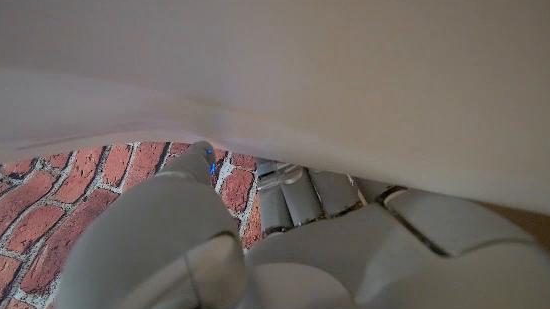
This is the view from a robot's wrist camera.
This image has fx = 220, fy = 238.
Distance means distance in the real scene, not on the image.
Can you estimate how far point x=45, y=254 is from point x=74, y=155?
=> approximately 0.194 m
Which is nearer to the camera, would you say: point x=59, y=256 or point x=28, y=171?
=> point x=59, y=256
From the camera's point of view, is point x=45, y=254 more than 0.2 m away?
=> yes
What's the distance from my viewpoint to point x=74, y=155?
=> approximately 0.500 m
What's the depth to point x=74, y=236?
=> approximately 0.413 m
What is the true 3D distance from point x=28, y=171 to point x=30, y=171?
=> approximately 0.004 m
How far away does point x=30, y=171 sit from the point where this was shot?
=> approximately 0.489 m
